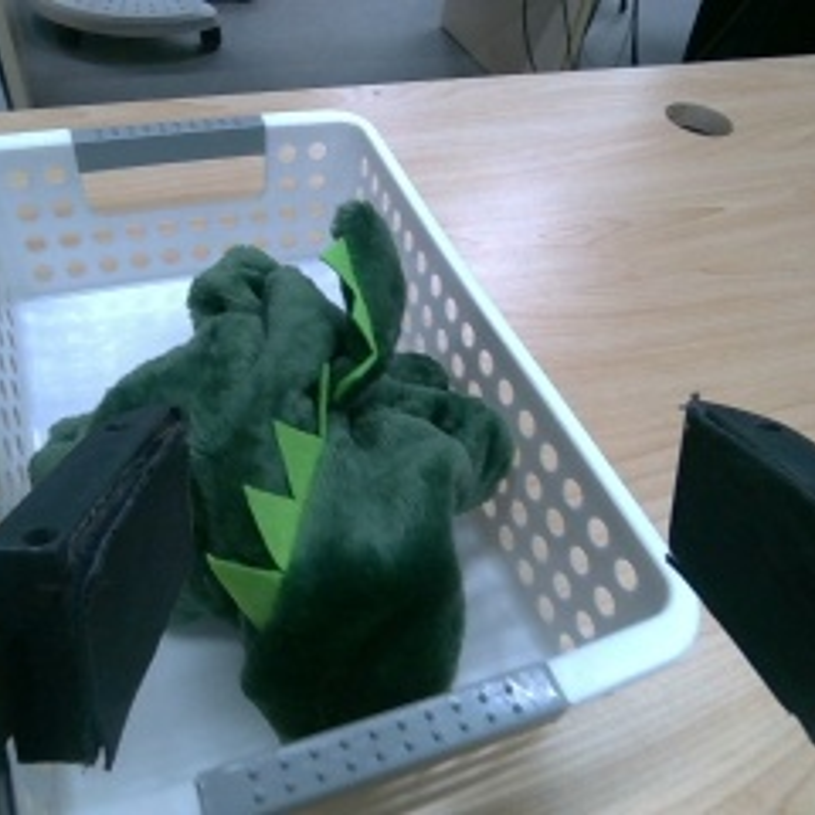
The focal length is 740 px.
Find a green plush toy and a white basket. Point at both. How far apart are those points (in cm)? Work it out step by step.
Green plush toy: pixel (348, 453), depth ≈ 18.6 cm
White basket: pixel (69, 276), depth ≈ 32.9 cm
Gap in the image plane ≈ 14.5 cm
Depth gap = 32.9 - 18.6 = 14.3 cm
Total distance = sqrt(gap in the image plane^2 + depth gap^2) = sqrt(14.5^2 + 14.3^2) = 20.4 cm
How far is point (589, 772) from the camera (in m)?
0.224
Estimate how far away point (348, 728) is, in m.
0.153
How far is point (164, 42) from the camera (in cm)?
168.9
